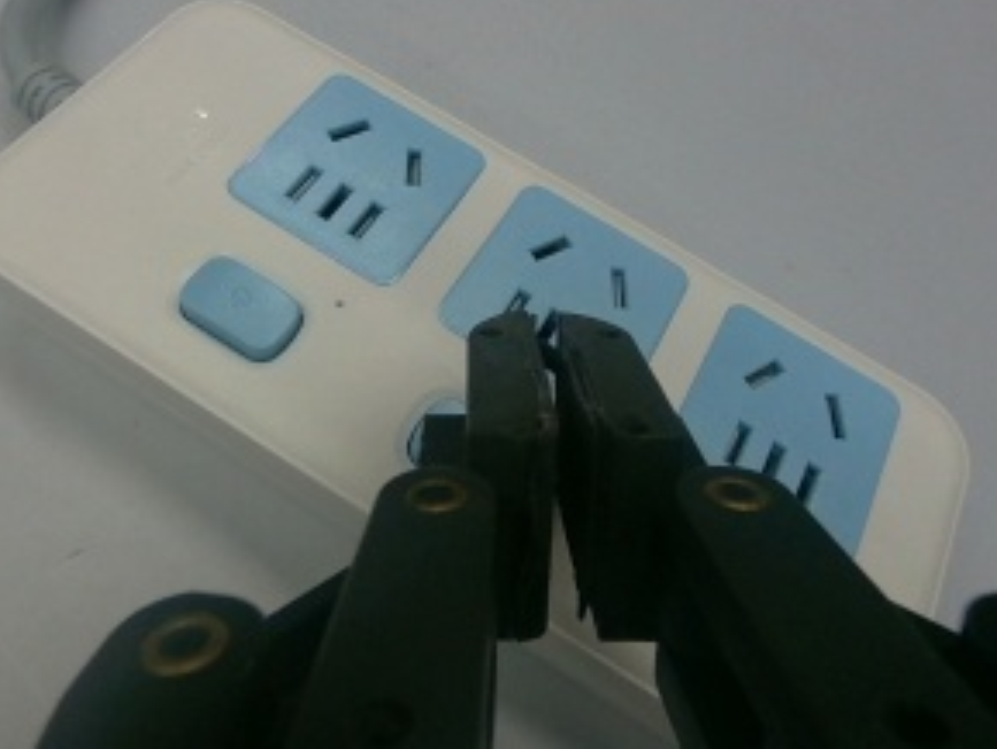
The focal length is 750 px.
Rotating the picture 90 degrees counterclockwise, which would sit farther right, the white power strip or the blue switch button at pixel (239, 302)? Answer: The blue switch button.
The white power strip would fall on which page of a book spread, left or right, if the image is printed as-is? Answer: Left.
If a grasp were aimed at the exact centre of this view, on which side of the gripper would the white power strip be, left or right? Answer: Left.
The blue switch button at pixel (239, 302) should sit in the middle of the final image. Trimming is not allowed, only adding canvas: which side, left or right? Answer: Left.
